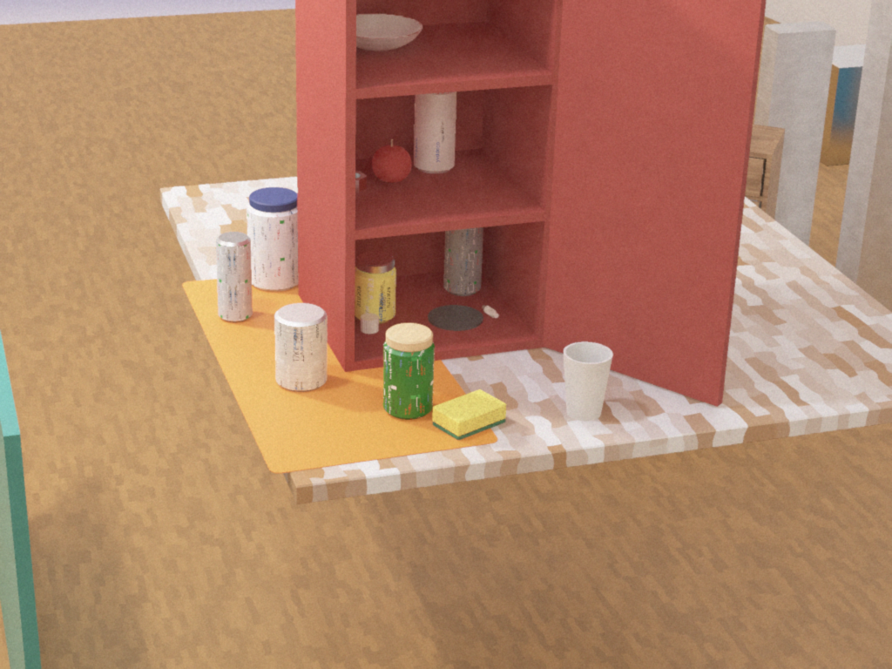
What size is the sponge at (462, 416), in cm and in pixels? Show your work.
Actual size ≈ 9.9 cm
Edge pixels: (436, 427), (502, 402)
Size in pixels = √((502 - 436)² + (427 - 402)²) = 71 px
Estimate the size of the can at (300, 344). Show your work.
Actual size ≈ 12.6 cm
Edge pixels: (300, 303), (300, 391)
Size in pixels = 391 - 303 = 88 px
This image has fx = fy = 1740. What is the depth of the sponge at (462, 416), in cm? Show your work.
Distance from the camera = focal length · actual size / size in pixels = 1740 · 9.9 / 71 = 242.6 cm
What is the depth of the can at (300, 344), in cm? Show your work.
Distance from the camera = focal length · actual size / size in pixels = 1740 · 12.6 / 88 = 249.1 cm
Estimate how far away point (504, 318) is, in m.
2.70
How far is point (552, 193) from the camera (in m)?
2.53
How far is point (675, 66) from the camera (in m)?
2.34
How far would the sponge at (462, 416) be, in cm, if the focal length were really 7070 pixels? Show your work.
Distance from the camera = focal length · actual size / size in pixels = 7070 · 9.9 / 71 = 985.8 cm
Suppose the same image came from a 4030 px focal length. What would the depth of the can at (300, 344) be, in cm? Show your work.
Distance from the camera = focal length · actual size / size in pixels = 4030 · 12.6 / 88 = 577.0 cm
